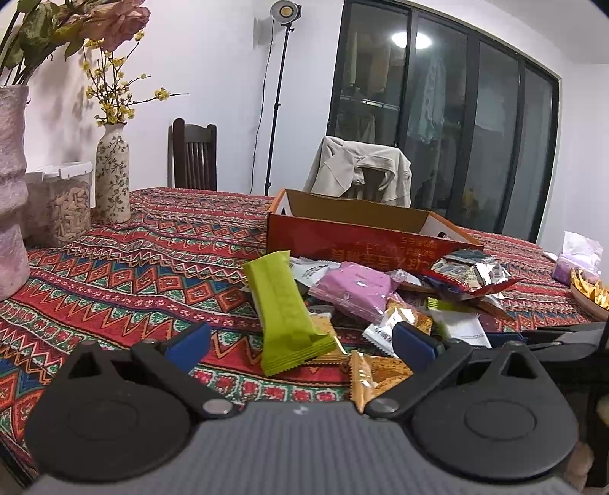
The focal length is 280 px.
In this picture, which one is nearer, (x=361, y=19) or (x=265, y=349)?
(x=265, y=349)

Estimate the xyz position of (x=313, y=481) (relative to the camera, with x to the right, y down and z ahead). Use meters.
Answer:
(0.002, 0.039, 0.038)

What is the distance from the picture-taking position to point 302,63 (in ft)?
5.52

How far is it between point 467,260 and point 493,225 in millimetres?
2528

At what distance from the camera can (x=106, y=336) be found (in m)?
0.20

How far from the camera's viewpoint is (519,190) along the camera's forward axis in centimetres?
209.1

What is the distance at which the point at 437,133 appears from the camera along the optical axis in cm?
205.2

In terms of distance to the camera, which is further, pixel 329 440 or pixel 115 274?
pixel 115 274

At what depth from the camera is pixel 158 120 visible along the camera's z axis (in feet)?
2.41

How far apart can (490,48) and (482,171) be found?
1211 mm

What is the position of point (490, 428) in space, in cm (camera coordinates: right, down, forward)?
(4.0, 3.7, 4.2)

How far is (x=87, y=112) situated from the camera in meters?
0.41

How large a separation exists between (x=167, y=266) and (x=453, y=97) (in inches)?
98.96

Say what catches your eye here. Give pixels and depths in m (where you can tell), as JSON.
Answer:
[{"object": "open red cardboard box", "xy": [362, 236], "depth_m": 0.367}, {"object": "lidded jar", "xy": [68, 201], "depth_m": 0.331}, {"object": "lime-green bar", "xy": [283, 304], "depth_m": 0.230}, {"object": "pink packet", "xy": [353, 289], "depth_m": 0.265}, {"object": "tissue pack", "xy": [578, 259]}]

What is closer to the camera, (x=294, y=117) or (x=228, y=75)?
(x=228, y=75)

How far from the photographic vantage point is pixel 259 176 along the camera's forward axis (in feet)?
6.25

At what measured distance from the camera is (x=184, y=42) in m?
0.73

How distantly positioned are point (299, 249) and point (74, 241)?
36.7cm
